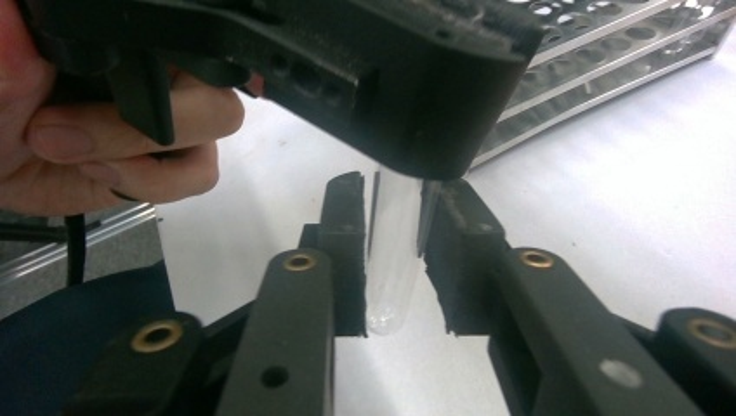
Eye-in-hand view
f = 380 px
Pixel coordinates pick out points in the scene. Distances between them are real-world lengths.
**Question:** Compute the norm of the vector from pixel (526, 144) to pixel (448, 375).
**Answer:** around 16.8 centimetres

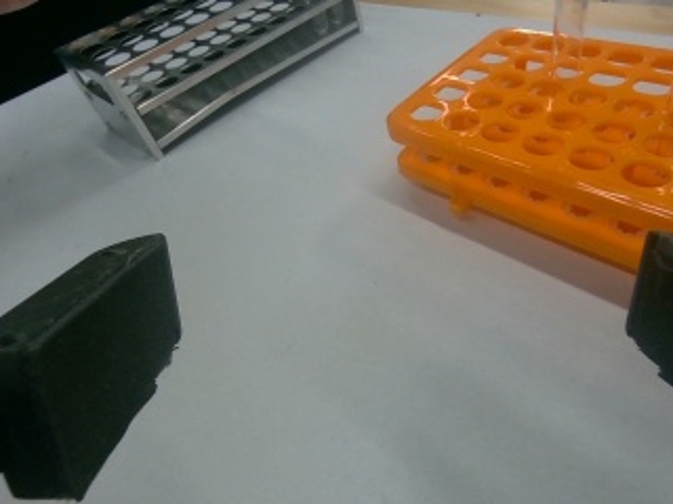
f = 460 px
**Question:** Compute the norm of the vector from pixel (585, 271) to pixel (528, 32).
**Answer:** around 16.3 centimetres

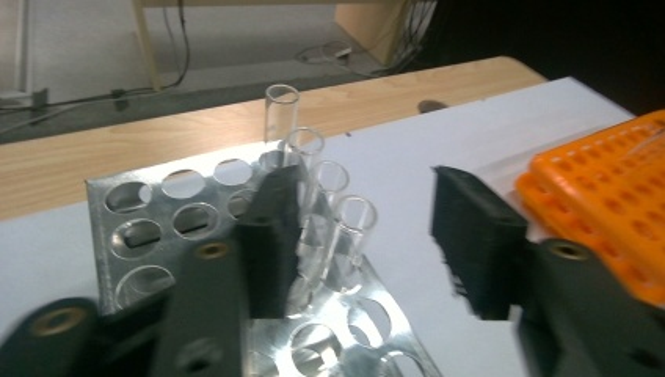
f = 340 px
**Question:** Compute the norm of the vector from pixel (185, 153) to pixel (607, 250).
**Answer:** around 34.3 centimetres

